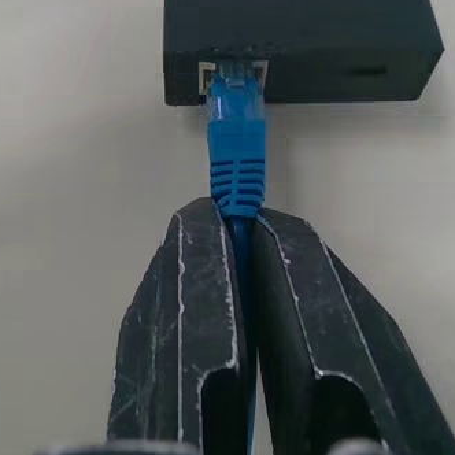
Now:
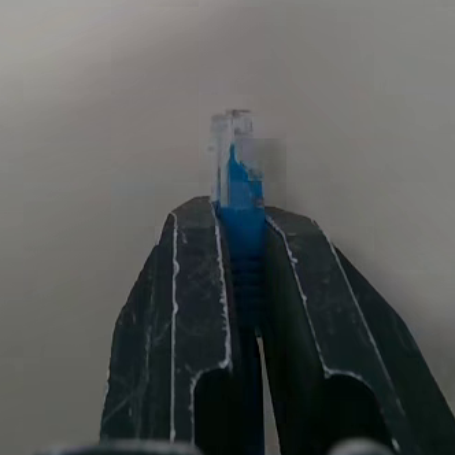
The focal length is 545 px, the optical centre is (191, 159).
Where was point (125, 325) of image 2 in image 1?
on the gripper
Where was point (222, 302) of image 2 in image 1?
on the gripper
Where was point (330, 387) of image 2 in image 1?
on the gripper
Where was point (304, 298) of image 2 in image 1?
on the gripper
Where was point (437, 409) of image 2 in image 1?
on the gripper
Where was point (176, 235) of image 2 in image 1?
on the gripper
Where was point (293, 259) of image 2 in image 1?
on the gripper
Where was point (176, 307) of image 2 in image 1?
on the gripper
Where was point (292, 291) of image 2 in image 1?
on the gripper
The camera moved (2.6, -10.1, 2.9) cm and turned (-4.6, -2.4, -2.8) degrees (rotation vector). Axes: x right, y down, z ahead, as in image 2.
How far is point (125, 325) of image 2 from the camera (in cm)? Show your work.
Match in image 1: it moves with the camera, so can't triangulate
Depth by eye: about 6.7 cm
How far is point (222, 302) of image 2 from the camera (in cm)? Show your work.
Match in image 1: it moves with the camera, so can't triangulate
Depth by eye: about 6.4 cm
